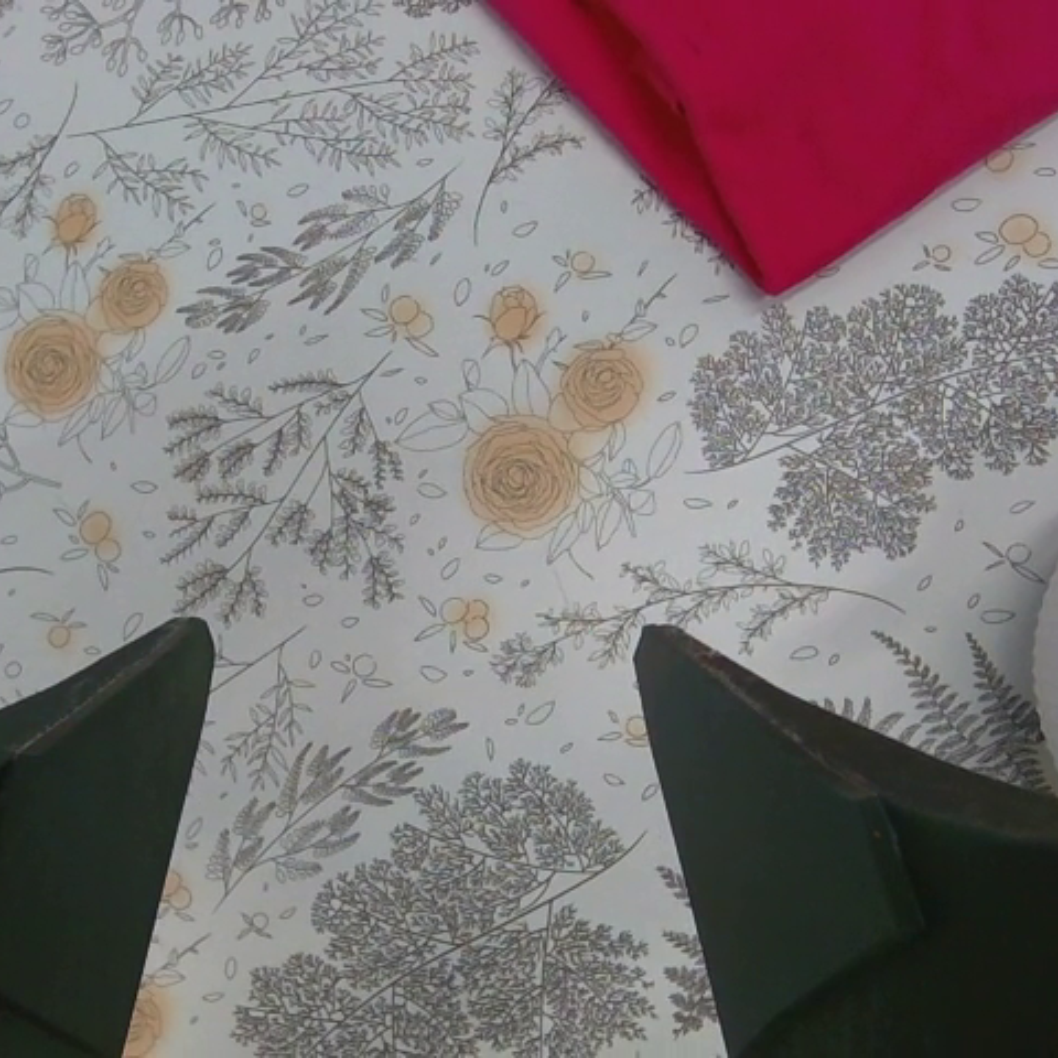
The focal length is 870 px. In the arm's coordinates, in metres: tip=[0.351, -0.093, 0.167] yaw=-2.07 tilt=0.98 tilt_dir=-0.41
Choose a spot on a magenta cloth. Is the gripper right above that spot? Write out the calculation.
Magenta cloth: pixel (792, 122)
Spot straight below the gripper: (487, 632)
Gap right in the picture ≈ 0.098 m
Gap up in the picture ≈ 0.158 m
Picture right, in the arm's axes = (cos(yaw), sin(yaw)) = (cos(-2.07), sin(-2.07)) = (-0.479, -0.878)
Picture up, in the arm's axes = (-sin(yaw), cos(yaw)) = (0.878, -0.479)
Move = gap right * picture right + gap up * picture up = 0.098 * (-0.479, -0.878) + 0.158 * (0.878, -0.479) = (0.092, -0.162) m
New position = tip + move = (0.351, -0.093) + (0.092, -0.162) = (0.443, -0.255) m
Distance to move = sqrt(0.092^2 + (-0.162)^2) = 0.186 m
Lined up (within 0.02 m)? 0.186 >= 0.02, so no
